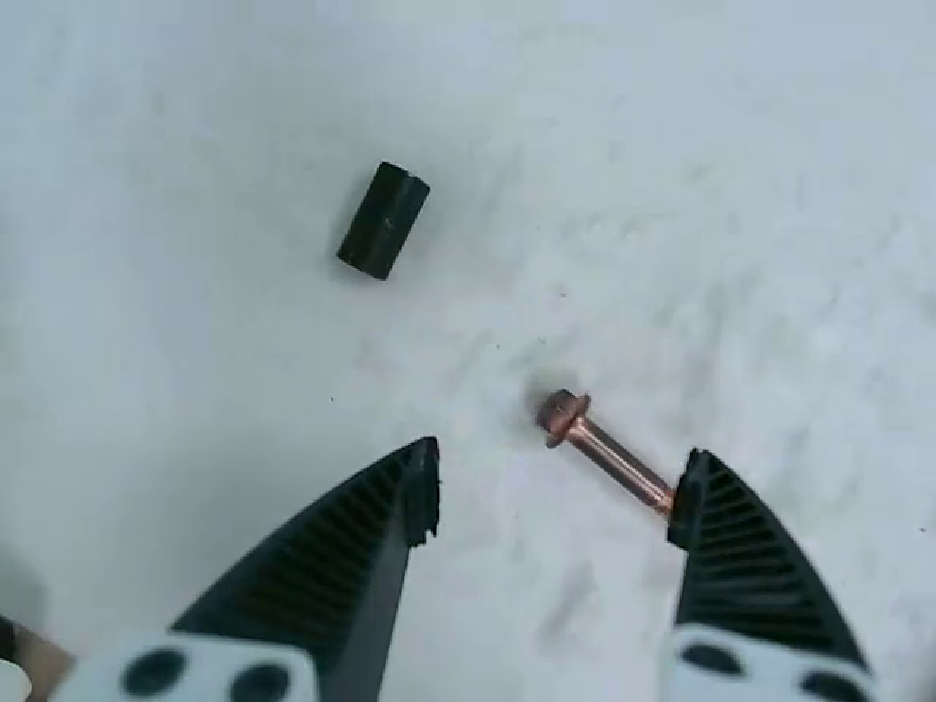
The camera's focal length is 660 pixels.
From the lens, the sleeve is about 222 millimeters away.
The photo places the bolt at a depth of 223 millimeters.
The sleeve is roughly 19 millimeters across.
